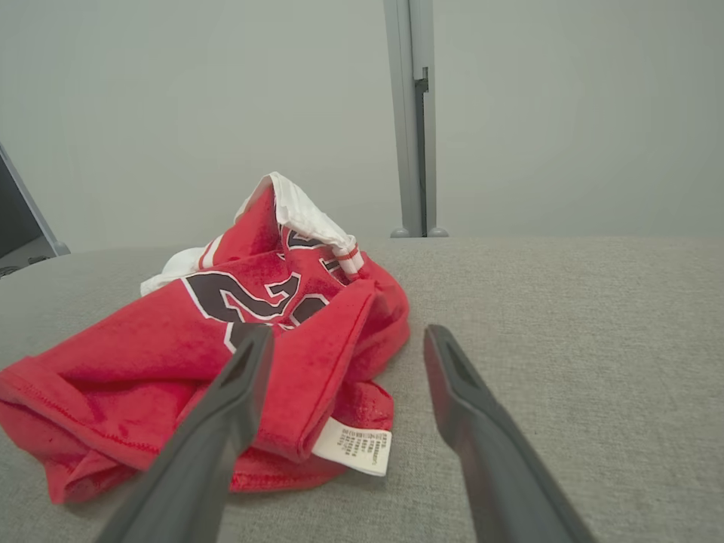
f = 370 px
the label at [354, 444] vs the jersey at [220, 332] nearer camera = the label
the spot at [5, 299] vs the spot at [196, 369] nearer camera = the spot at [196, 369]
the spot at [576, 225] vs the spot at [155, 191] nearer camera = the spot at [576, 225]
the spot at [238, 99] vs the spot at [11, 249] nearer camera = the spot at [238, 99]
